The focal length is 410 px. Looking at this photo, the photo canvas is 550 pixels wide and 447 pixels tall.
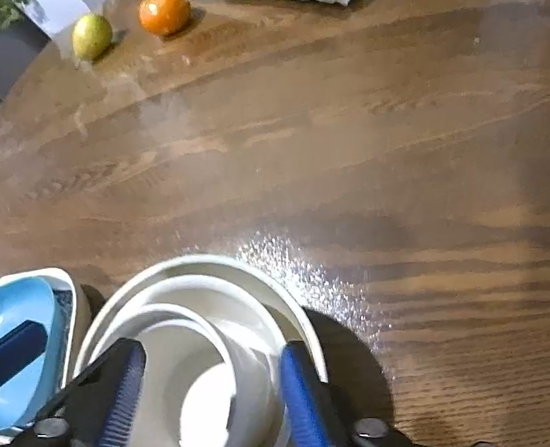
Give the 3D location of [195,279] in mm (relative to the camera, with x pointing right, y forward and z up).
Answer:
(-38, 191, -27)

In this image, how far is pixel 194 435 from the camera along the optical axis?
0.631 ft

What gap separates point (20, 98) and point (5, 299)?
1.422ft

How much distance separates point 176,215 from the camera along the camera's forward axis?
0.303 meters

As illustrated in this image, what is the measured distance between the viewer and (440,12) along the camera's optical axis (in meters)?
0.303

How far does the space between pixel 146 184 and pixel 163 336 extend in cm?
16.8

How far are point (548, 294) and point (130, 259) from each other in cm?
28.9

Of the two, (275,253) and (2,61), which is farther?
(2,61)

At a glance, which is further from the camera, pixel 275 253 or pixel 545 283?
pixel 275 253

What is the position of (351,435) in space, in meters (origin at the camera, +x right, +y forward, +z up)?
(0.017, 0.074, -0.043)

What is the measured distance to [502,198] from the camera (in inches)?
8.61

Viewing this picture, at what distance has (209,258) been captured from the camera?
0.199 metres

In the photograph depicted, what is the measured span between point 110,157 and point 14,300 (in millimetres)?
167

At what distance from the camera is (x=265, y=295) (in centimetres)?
18.5

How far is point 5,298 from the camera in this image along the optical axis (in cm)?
30.0

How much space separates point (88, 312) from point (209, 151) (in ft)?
0.521

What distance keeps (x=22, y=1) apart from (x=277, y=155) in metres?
1.426

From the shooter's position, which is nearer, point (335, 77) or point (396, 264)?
point (396, 264)

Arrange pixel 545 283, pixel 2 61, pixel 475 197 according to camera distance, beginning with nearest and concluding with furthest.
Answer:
1. pixel 545 283
2. pixel 475 197
3. pixel 2 61

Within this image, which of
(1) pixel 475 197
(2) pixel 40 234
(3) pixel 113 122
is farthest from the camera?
(3) pixel 113 122

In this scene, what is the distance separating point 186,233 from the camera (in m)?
0.291

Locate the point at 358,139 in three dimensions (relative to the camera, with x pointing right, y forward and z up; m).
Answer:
(0.059, 0.275, 0.058)

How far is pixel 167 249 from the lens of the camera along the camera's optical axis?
0.291 m
